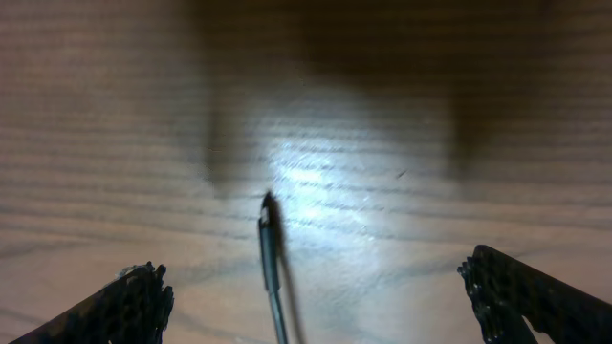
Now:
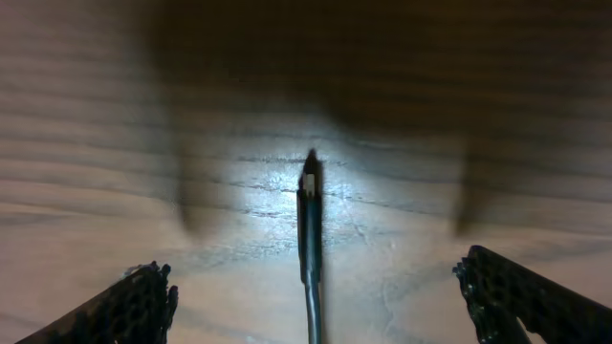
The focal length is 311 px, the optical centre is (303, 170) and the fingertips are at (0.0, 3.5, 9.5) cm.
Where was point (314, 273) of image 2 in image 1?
[272, 283]
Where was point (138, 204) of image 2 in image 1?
[145, 232]
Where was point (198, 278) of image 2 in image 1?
[192, 289]
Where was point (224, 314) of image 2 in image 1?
[215, 319]
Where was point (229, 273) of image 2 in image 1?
[217, 284]
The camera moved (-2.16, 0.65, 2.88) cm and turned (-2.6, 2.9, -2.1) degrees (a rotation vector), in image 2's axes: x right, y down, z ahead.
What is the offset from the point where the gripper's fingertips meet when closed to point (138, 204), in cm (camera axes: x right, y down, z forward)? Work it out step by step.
In image 1: (145, 232)
Lens distortion: small
Corrected for the turn = (145, 232) rotated by (2.6, -2.9, 2.1) degrees = (124, 213)
Shift in x = 124 - 138 = -14 px
Pixels from centre = 124 - 303 = -179 px
Depth = (focal length * move right - pixels from centre * move ahead) / shift = (311 * (-2.16) - (-179) * 2.88) / (-14) = (-671.76 - (-515.52)) / (-14) = -156.24 / (-14) = 11.2 cm
Right of the camera = (x - centre x) * depth / focal length = (138 - 303) * 11.2 / 311 = -5.9 cm
Down from the camera = (y - centre y) * depth / focal length = (204 - 170) * 11.2 / 311 = 1.2 cm
From the fingertips = (right, down, depth) - fingertips = (-5.9, 1.2, 11.2) - (0.0, 3.5, 9.5) = (-5.9, -2.3, 1.7) cm
Between the fingers? no
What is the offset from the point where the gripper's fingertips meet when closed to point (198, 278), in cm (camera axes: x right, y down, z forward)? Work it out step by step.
In image 1: (192, 289)
Lens distortion: small
Corrected for the turn = (192, 289) rotated by (2.6, -2.9, 2.1) degrees = (172, 271)
Shift in x = 172 - 198 = -26 px
Pixels from centre = 172 - 303 = -131 px
Depth = (focal length * move right - pixels from centre * move ahead) / shift = (311 * (-2.16) - (-131) * 2.88) / (-26) = (-671.76 - (-377.28)) / (-26) = -294.48 / (-26) = 11.3 cm
Right of the camera = (x - centre x) * depth / focal length = (198 - 303) * 11.3 / 311 = -3.8 cm
Down from the camera = (y - centre y) * depth / focal length = (278 - 170) * 11.3 / 311 = 3.9 cm
From the fingertips = (right, down, depth) - fingertips = (-3.8, 3.9, 11.3) - (0.0, 3.5, 9.5) = (-3.8, 0.4, 1.8) cm
Between the fingers? maybe
